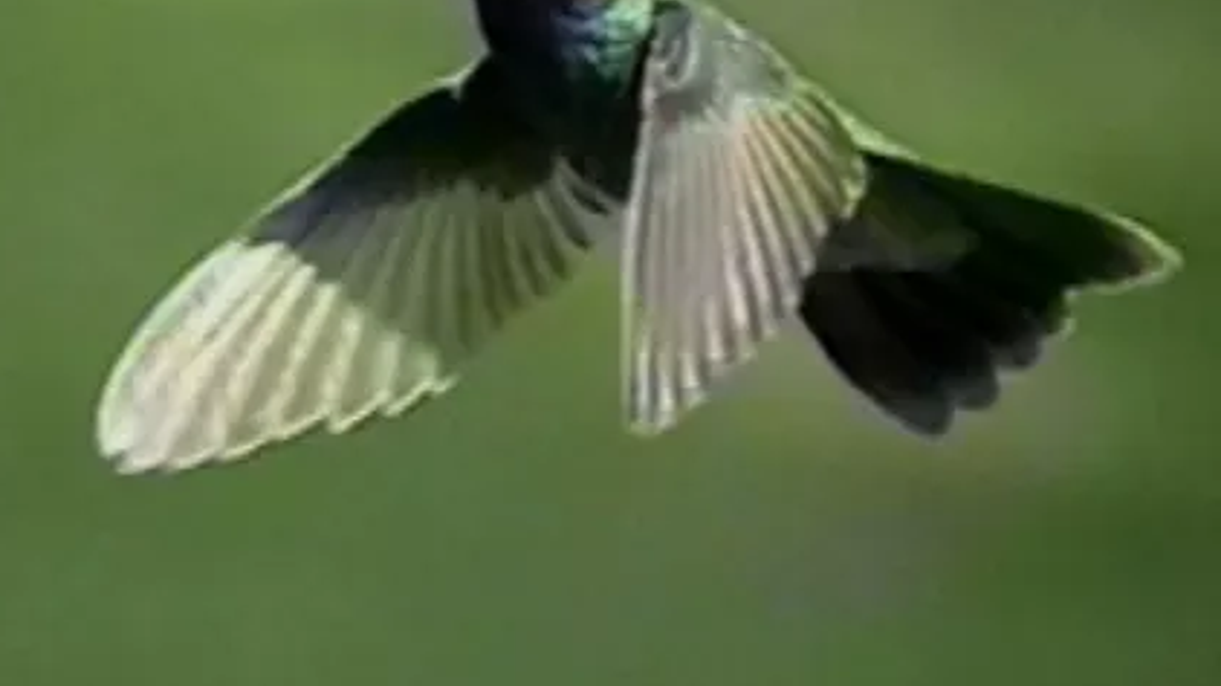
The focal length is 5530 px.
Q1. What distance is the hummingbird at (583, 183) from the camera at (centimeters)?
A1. 55.1 cm

